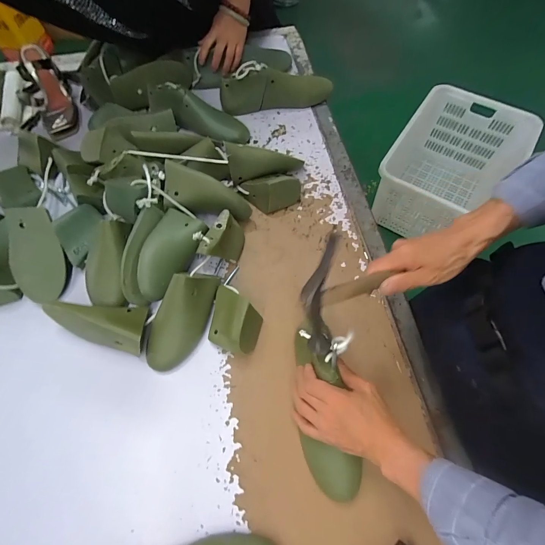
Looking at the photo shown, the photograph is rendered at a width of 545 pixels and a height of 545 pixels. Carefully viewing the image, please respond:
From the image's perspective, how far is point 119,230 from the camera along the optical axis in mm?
518

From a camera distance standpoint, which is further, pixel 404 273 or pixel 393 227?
pixel 393 227

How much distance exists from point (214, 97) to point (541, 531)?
0.909 m

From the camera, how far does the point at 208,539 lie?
0.387 m

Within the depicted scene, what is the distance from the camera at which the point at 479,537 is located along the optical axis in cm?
25.4

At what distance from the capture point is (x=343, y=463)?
1.271 feet

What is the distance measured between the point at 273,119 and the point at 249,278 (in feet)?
1.364

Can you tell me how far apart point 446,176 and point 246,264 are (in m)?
1.413

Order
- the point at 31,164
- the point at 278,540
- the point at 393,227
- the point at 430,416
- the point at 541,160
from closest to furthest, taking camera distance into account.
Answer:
the point at 541,160, the point at 278,540, the point at 430,416, the point at 31,164, the point at 393,227

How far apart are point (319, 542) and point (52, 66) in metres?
1.033

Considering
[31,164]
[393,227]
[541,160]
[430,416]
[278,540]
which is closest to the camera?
[541,160]

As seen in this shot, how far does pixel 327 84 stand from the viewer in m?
0.719

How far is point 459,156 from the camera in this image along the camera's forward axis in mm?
1528

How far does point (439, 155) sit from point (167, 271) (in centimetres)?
163.1

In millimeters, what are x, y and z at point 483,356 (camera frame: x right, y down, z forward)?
(236, 94, 337)

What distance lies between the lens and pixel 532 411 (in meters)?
0.281

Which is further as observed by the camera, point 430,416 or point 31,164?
point 31,164

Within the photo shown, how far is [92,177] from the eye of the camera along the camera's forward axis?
22.40 inches

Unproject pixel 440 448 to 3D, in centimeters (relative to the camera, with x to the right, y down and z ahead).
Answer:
(24.0, 25.2, 43.1)

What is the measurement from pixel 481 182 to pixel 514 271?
4.430 ft

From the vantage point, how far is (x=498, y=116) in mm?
1331

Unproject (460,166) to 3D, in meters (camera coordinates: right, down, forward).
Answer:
(0.957, -0.537, 1.531)

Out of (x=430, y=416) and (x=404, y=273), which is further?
(x=430, y=416)
